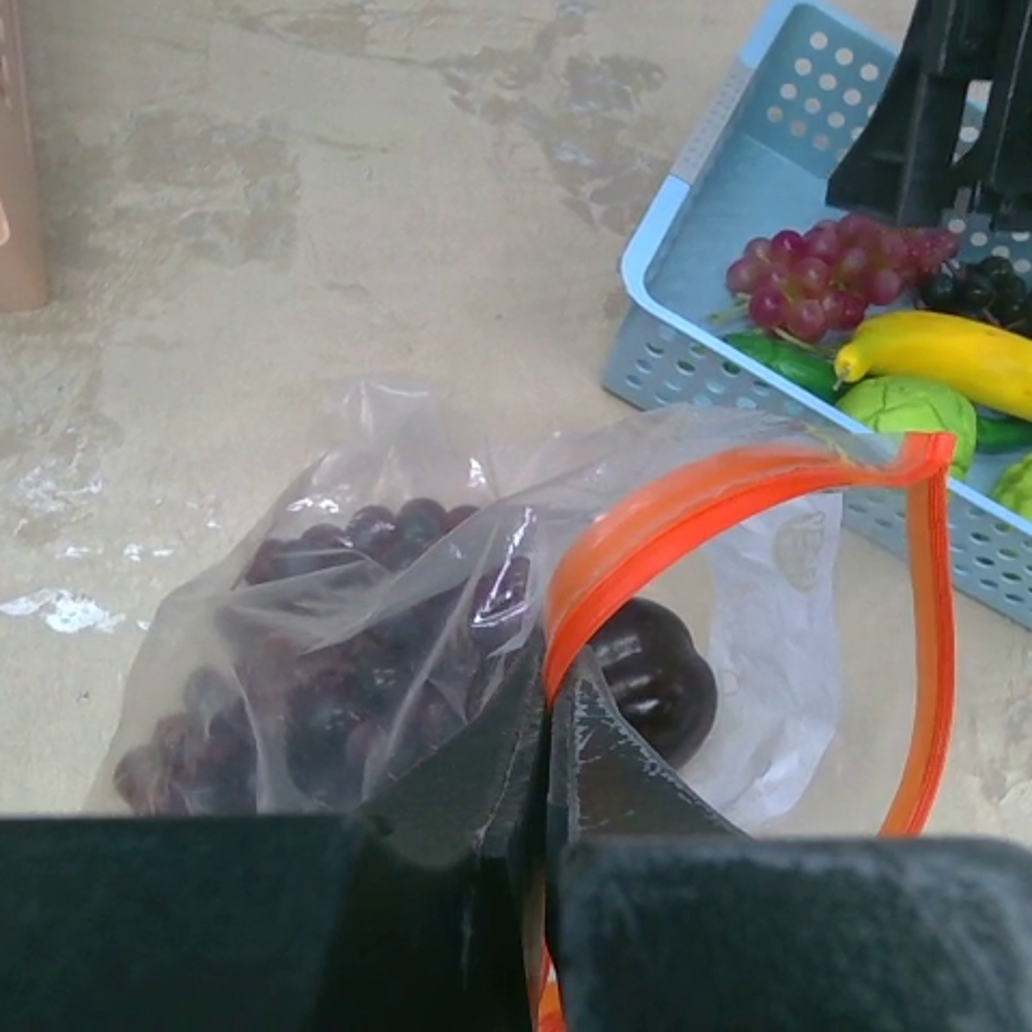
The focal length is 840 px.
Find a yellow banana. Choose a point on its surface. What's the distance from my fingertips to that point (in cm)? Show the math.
Where the fingertips would meet: at (557, 663), depth ≈ 14.8 cm
Yellow banana: at (1007, 373), depth ≈ 38.4 cm
Ahead = object depth - fingertip depth = 38.4 - 14.8 = 23.6 cm
Right of the fingertips ≈ 19.4 cm
Down from the fingertips ≈ -9.3 cm
Distance = √(ahead² + right² + down²) = √(23.6² + 19.4² + (-9.3)²) = 31.9 cm
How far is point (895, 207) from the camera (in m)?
0.320
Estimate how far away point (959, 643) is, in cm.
40.8
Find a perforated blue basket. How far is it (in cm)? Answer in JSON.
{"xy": [800, 93], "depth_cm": 43.8}
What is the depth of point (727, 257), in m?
0.440
